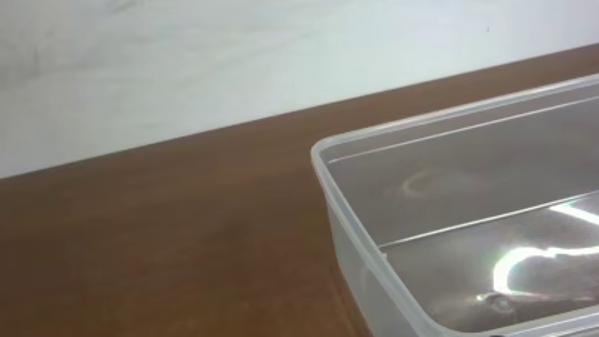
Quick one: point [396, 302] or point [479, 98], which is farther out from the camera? point [479, 98]
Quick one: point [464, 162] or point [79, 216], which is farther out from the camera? point [79, 216]
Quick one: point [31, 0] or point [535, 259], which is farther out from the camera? point [31, 0]
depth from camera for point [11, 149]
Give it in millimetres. 563
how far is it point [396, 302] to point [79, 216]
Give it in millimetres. 378
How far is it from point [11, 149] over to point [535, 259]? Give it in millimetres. 570
